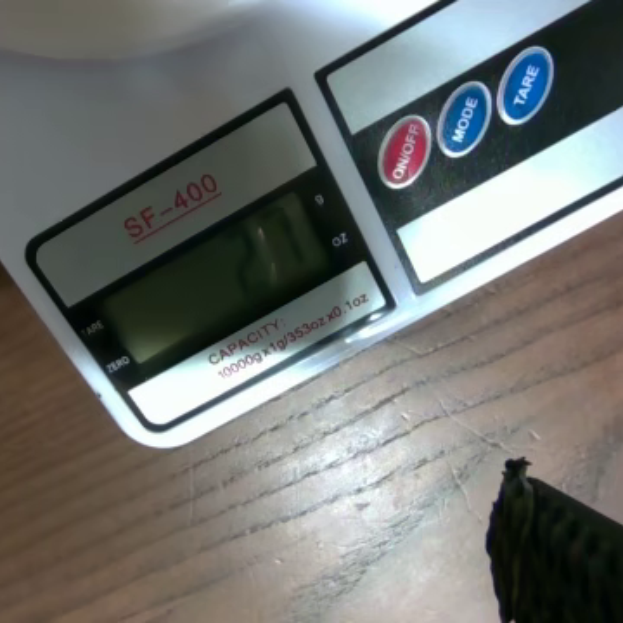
What do the fingertips have to move, sideways, up/down and forward/back, to reach the scale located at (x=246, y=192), in centimetres? Answer: 0.4 centimetres right, 4.2 centimetres up, 5.1 centimetres forward
